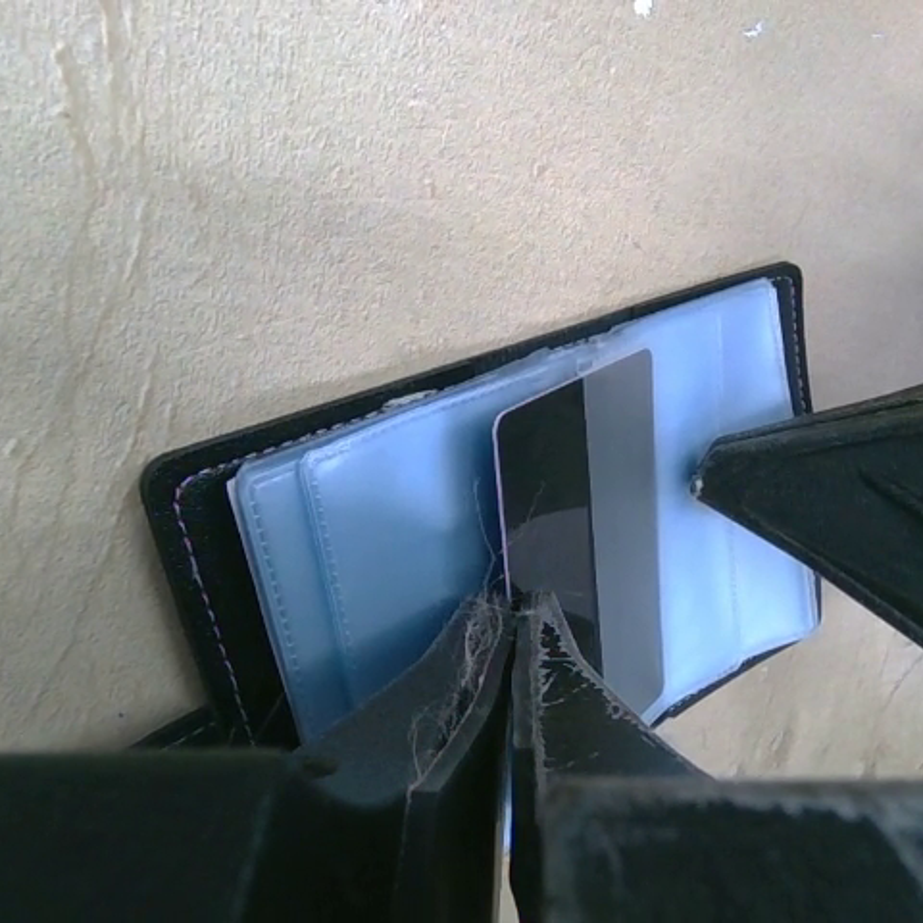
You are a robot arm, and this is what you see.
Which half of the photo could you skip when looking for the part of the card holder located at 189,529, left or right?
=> right
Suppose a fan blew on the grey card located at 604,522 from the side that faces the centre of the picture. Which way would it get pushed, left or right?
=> right
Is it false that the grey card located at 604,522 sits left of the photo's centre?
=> yes
